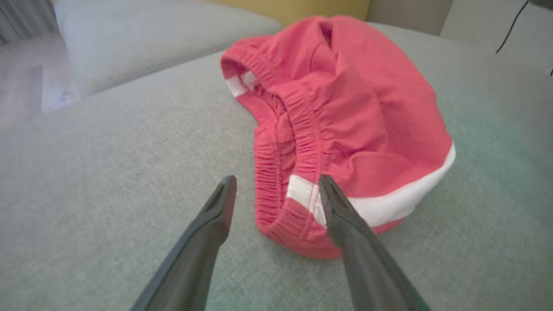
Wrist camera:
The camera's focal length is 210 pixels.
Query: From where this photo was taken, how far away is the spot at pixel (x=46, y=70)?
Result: 55.0in
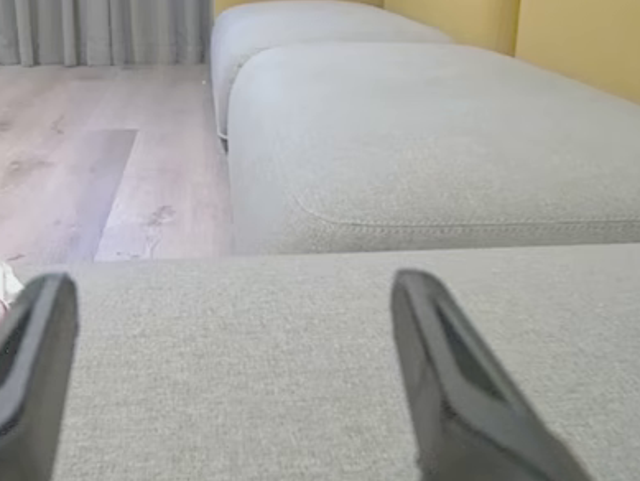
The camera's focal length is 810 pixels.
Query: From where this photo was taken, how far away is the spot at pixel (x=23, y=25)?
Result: 141.8in
